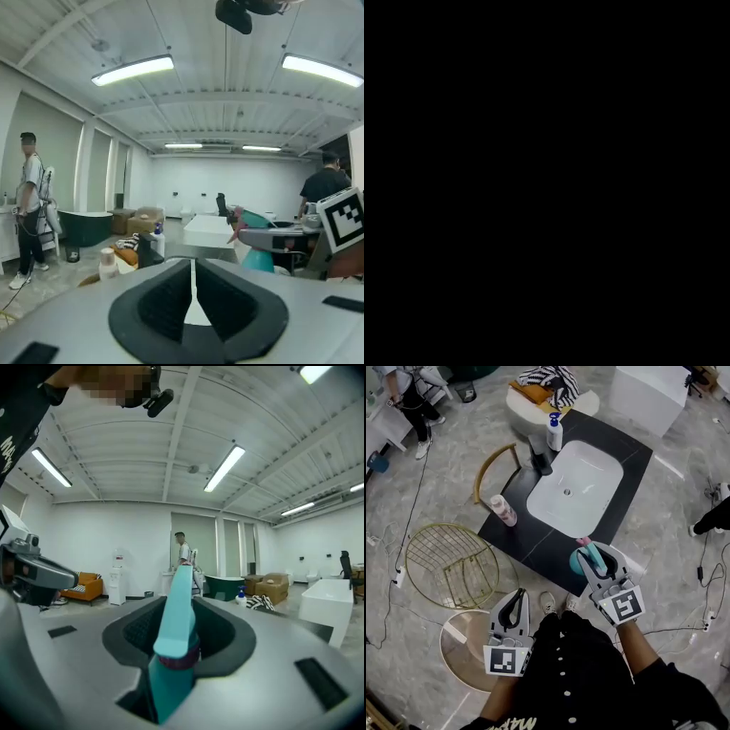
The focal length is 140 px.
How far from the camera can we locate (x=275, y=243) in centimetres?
17.1

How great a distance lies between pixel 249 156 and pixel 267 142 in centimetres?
75.8

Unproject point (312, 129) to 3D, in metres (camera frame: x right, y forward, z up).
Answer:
(3.302, 2.739, 1.360)

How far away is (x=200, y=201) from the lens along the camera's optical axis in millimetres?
4933

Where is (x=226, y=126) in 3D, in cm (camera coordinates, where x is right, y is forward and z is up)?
(116.2, 351.8, 145.6)

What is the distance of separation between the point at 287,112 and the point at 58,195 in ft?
15.864

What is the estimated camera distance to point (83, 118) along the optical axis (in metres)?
2.658

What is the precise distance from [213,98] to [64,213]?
3209 millimetres

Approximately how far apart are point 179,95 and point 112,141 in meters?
2.357

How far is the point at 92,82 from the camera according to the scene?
1996 mm

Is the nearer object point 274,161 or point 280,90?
point 280,90

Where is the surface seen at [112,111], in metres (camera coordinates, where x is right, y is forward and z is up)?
(-1.478, 2.716, 1.492)

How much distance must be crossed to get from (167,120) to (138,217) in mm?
2443

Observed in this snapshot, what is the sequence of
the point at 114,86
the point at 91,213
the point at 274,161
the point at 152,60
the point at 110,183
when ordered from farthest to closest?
the point at 274,161
the point at 110,183
the point at 91,213
the point at 114,86
the point at 152,60

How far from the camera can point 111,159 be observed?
145.13 inches

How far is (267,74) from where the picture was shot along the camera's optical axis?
161.2cm

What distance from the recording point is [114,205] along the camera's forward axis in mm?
3979

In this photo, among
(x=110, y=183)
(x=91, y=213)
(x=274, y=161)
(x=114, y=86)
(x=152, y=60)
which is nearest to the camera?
(x=152, y=60)

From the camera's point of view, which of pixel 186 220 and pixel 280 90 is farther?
pixel 186 220

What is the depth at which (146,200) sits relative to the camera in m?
5.239

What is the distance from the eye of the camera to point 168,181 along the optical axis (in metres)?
5.222

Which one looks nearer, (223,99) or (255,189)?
(223,99)

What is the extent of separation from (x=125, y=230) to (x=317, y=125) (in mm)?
5138
